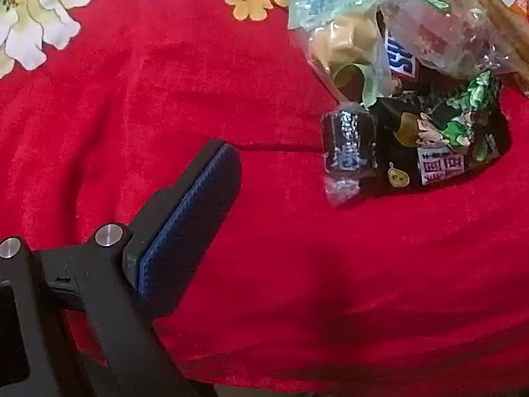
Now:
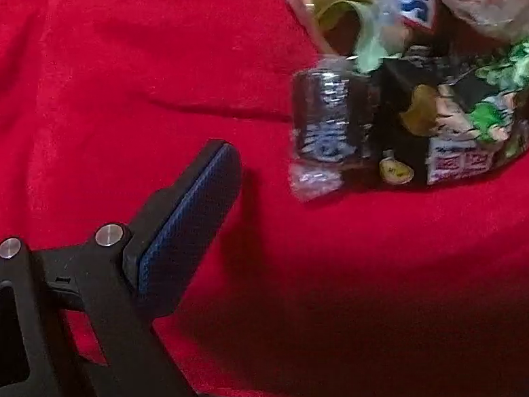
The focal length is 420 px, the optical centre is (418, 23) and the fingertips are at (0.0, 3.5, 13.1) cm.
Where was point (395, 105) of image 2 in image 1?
[390, 128]
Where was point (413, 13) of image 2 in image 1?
[400, 68]
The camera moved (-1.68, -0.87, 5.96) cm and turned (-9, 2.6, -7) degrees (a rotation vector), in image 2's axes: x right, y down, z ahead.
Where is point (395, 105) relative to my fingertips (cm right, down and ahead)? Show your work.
Match in image 1: (390, 128)
Lens distortion: small
Without the rotation = (390, 128) rotated by (9, -2.6, 7) degrees = (363, 55)
Parallax in y = 55 - 105 = -50 px
Pixels from centre = 55 - 23 = 32 px
Depth = (focal length * move down - pixels from centre * move ahead) / parallax = (420 * (-0.87) - 32 * 5.96) / (-50) = (-365.4 - 190.72) / (-50) = -556.12 / (-50) = 11.1 cm
Right of the camera = (x - centre x) * depth / focal length = (395 - 418) * 11.1 / 420 = -0.6 cm
Down from the camera = (y - centre y) * depth / focal length = (105 - 23) * 11.1 / 420 = 2.2 cm
From the fingertips = (right, down, depth) - fingertips = (-0.6, 2.2, 11.1) - (0.0, 3.5, 13.1) = (-0.6, -1.3, -2.0) cm
Between the fingers? maybe
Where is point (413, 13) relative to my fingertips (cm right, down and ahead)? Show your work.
Match in image 1: (400, 68)
Lens distortion: small
Without the rotation = (400, 68) rotated by (9, -2.6, 7) degrees = (380, -2)
Parallax in x = 380 - 413 = -33 px
Pixels from centre = 380 - 418 = -38 px
Depth = (focal length * move right - pixels from centre * move ahead) / parallax = (420 * (-1.68) - (-38) * 5.96) / (-33) = (-705.6 - (-226.48)) / (-33) = -479.12 / (-33) = 14.5 cm
Right of the camera = (x - centre x) * depth / focal length = (413 - 418) * 14.5 / 420 = -0.2 cm
Down from the camera = (y - centre y) * depth / focal length = (13 - 23) * 14.5 / 420 = -0.3 cm
From the fingertips = (right, down, depth) - fingertips = (-0.2, -0.3, 14.5) - (0.0, 3.5, 13.1) = (-0.2, -3.8, 1.4) cm
Between the fingers? no
